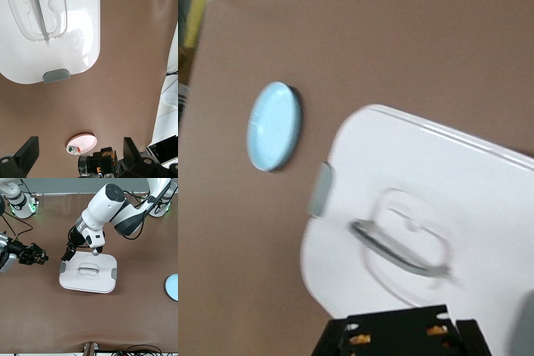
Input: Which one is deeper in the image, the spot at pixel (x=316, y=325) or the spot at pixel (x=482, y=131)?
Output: the spot at pixel (x=316, y=325)
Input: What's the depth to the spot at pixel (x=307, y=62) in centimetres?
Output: 96.0 centimetres
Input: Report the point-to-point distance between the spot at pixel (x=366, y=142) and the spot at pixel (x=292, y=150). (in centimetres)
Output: 46.0 centimetres
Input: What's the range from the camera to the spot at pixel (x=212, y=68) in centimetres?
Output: 136.3 centimetres
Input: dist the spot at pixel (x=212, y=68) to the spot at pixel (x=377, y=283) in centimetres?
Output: 106.7 centimetres
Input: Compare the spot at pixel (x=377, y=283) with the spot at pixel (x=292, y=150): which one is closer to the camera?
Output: the spot at pixel (x=377, y=283)
